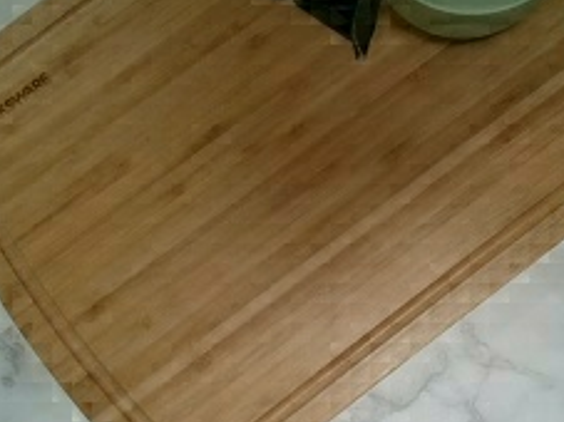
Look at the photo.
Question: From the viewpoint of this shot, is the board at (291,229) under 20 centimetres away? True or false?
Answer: false

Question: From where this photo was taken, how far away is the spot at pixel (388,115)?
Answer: ~43.0 centimetres

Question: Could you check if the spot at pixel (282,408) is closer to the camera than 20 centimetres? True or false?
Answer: false

